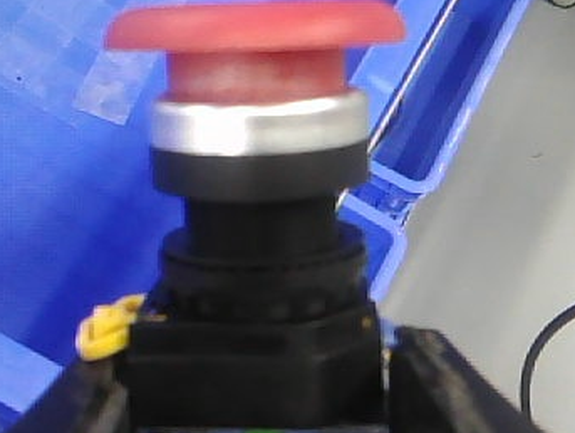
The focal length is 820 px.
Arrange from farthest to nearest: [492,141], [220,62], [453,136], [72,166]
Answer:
[492,141]
[453,136]
[72,166]
[220,62]

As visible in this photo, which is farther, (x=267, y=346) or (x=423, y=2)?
(x=423, y=2)

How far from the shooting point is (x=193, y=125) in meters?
0.101

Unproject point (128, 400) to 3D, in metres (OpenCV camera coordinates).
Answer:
(-0.021, 0.024, 0.108)

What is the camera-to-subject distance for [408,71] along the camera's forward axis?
0.296m

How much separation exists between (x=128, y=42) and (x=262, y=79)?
0.058ft

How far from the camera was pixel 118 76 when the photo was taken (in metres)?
0.454

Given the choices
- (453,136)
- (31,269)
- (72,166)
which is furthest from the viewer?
(453,136)

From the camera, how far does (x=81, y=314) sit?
0.394m

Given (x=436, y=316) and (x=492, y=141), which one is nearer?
(x=436, y=316)

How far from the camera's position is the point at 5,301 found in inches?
15.24

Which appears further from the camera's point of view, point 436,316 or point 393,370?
point 436,316

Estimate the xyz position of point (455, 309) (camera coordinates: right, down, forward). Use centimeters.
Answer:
(27.2, 15.1, 135.1)

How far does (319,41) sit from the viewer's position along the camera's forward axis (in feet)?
0.312

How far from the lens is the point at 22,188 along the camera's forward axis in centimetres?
41.3

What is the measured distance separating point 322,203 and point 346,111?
0.52 inches

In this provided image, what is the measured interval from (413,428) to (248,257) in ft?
0.098

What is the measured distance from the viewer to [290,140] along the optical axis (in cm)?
10.1

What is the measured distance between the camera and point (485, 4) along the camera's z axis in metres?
1.259

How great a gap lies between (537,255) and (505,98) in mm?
325

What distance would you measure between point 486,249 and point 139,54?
1.044m

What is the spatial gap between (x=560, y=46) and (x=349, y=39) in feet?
5.427

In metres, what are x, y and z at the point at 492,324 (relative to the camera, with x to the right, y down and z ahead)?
(0.329, 0.174, 1.344)
